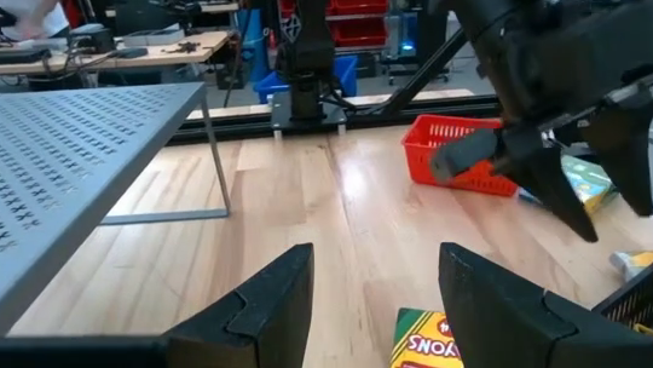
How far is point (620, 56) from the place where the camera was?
0.198 metres

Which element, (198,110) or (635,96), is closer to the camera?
(635,96)

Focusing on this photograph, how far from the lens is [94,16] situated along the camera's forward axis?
3785 mm

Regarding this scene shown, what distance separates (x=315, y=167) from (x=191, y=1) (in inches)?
87.08

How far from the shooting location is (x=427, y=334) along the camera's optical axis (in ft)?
0.875

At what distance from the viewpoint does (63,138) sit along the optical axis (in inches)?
11.19

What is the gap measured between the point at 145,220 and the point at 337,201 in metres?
0.232

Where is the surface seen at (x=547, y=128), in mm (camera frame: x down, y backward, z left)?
(-37, -255, -147)

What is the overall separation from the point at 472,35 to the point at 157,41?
2064 millimetres

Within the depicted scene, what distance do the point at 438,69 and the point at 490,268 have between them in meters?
0.633

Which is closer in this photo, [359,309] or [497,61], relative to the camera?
[497,61]

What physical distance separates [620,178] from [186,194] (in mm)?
472

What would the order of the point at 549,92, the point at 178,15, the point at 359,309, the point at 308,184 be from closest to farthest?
the point at 549,92, the point at 359,309, the point at 308,184, the point at 178,15

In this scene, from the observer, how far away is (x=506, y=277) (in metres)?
0.079

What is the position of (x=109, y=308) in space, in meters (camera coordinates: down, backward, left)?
(0.111, -0.352, 0.193)

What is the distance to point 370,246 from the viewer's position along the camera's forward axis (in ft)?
1.320

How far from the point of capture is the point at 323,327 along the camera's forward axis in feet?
1.031

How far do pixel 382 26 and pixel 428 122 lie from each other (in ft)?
12.275

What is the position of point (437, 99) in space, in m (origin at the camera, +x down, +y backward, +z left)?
(-0.160, -0.742, -0.211)

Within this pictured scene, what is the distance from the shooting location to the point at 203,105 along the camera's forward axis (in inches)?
16.06

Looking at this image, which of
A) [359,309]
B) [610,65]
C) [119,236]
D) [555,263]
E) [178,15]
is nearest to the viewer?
[610,65]

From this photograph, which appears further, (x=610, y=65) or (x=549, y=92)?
(x=549, y=92)

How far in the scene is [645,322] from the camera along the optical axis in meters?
0.282
